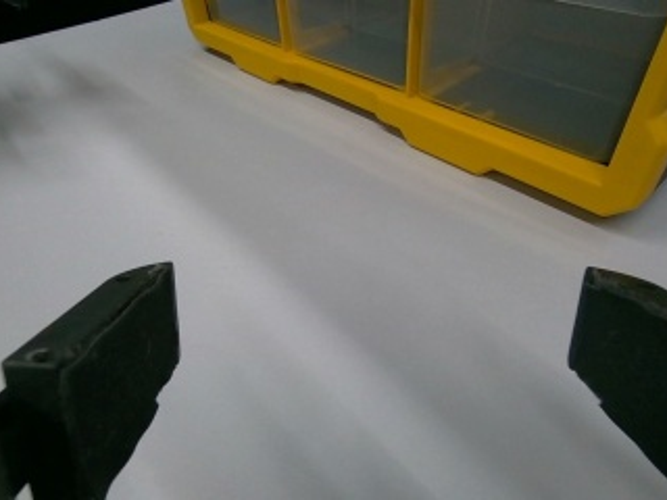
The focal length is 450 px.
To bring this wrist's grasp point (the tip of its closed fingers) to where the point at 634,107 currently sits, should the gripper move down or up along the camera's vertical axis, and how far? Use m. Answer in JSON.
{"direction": "up", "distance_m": 0.064}

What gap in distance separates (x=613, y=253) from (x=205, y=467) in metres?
0.187

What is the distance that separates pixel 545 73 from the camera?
210 mm

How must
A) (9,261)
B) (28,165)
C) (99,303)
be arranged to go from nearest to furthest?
(99,303)
(9,261)
(28,165)

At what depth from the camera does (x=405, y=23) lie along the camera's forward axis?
0.249 m

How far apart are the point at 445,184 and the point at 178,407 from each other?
0.170 metres

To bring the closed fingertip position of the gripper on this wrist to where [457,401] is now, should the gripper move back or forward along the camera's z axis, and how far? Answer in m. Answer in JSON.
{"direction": "forward", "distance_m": 0.044}

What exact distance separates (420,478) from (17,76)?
48.5cm

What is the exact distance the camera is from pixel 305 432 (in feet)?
0.499

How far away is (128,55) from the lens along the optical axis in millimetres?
434

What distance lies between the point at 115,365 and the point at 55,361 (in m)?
0.012

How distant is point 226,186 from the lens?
26.1 centimetres

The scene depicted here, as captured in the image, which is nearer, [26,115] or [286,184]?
[286,184]

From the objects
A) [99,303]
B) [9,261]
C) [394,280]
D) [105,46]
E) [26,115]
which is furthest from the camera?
[105,46]

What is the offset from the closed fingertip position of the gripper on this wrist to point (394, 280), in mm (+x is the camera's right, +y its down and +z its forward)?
(19, 7, 86)

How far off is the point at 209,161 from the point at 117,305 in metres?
0.222

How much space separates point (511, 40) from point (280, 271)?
154 millimetres

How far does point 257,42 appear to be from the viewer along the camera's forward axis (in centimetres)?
36.0

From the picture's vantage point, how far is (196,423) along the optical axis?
0.157m

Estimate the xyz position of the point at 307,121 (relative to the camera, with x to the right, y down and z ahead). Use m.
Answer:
(-0.018, -0.087, 0.307)

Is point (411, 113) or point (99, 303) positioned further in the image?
point (411, 113)

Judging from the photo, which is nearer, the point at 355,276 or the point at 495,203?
the point at 355,276

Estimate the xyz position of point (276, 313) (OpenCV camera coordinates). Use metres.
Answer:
(-0.024, 0.027, 0.190)

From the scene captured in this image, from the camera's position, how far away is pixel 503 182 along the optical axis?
24.2 centimetres

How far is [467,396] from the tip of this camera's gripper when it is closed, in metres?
0.074

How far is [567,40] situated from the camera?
0.195 m

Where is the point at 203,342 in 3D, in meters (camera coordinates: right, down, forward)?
(-0.052, 0.037, 0.182)
